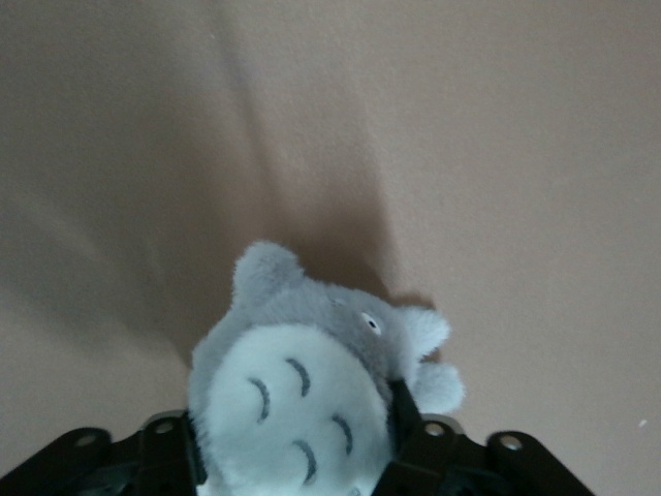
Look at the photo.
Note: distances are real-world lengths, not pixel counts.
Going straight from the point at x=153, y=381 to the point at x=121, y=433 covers 3 cm.
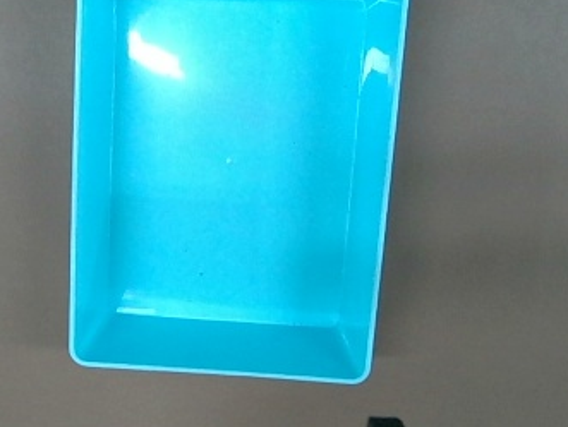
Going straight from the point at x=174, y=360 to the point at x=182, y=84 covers 24 cm.
